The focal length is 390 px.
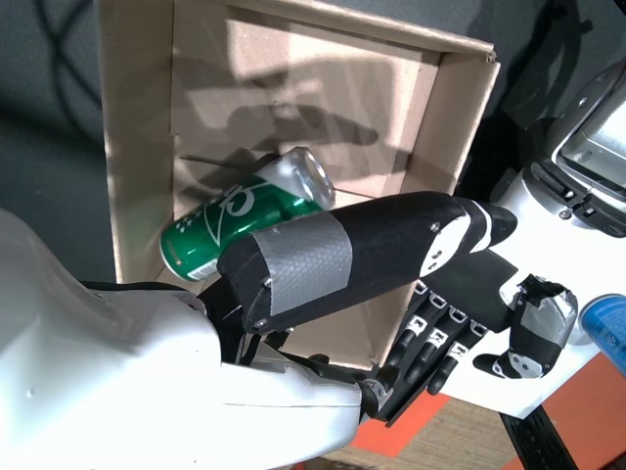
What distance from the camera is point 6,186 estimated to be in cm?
31.7

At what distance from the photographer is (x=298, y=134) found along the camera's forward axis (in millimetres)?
286

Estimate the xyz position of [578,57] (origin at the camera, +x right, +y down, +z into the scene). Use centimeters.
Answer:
(18.7, -12.8, 27.1)

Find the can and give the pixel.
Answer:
(245, 220)

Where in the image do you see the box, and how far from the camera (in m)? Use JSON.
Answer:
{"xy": [136, 148], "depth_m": 0.229}

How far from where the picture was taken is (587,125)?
165 millimetres

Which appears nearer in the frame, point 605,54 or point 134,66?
point 134,66

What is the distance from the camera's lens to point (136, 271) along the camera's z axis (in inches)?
10.17

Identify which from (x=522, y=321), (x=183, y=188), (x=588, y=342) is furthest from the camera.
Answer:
(x=588, y=342)

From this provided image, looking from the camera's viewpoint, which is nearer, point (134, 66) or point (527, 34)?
point (134, 66)

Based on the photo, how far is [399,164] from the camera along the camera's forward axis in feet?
0.980

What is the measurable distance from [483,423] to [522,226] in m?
1.727

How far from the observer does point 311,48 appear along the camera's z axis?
0.259 m

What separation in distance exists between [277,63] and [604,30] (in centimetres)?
22.7

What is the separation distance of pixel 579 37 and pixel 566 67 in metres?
0.019

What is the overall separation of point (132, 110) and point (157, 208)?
0.275 feet

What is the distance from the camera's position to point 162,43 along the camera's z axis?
0.238 meters

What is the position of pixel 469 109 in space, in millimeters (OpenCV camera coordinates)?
(86, -72, 215)

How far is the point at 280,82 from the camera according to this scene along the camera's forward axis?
0.269 m
